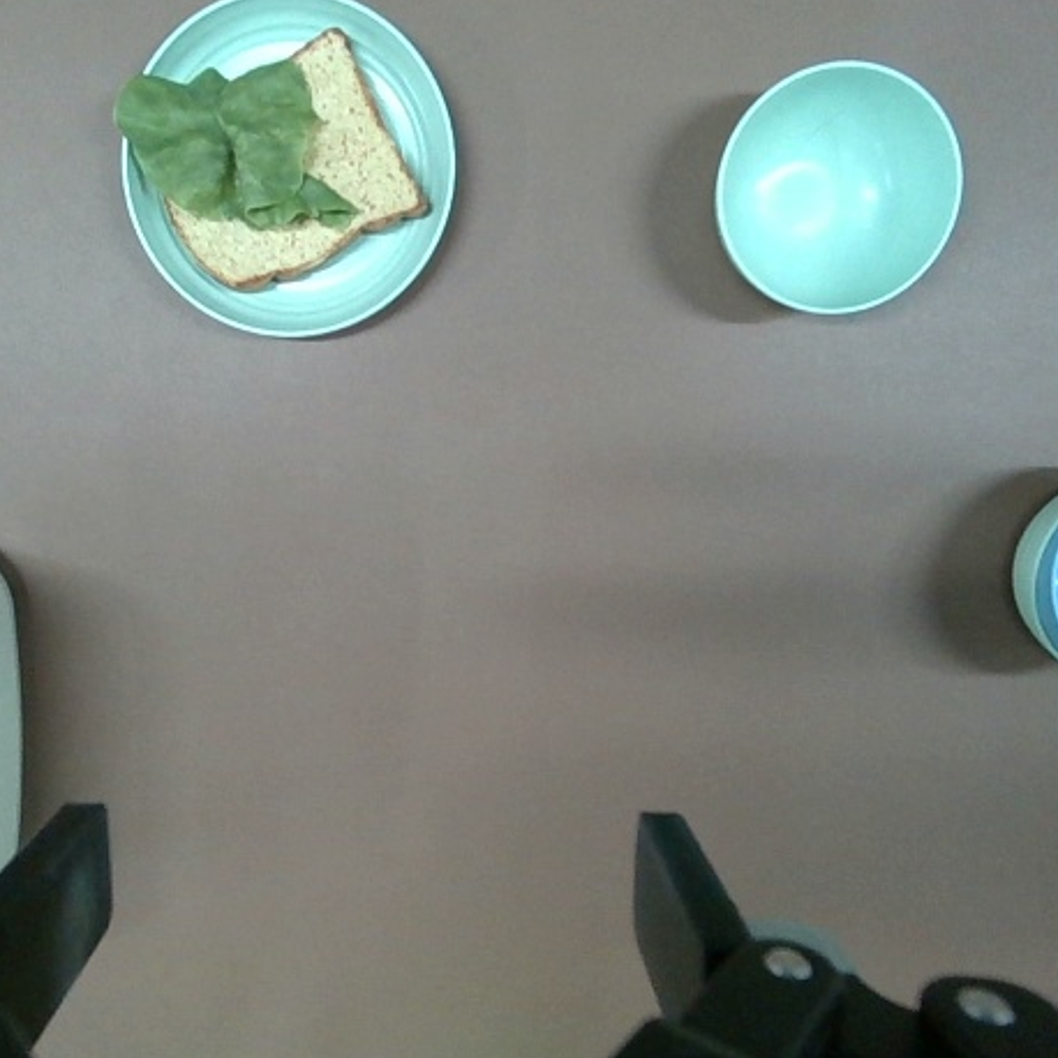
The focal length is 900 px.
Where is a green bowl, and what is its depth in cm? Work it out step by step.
Position in the image: (842, 167)
Endpoints: (755, 103), (923, 272)
Apparent size = √((923 - 755)² + (272 - 103)²) = 238 px
True size ≈ 13.6 cm
Depth = focal length · true size / apparent size = 900 · 13.6 / 238 = 51.4 cm
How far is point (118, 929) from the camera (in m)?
0.65
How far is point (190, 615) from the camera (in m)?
0.60
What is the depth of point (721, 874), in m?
0.62
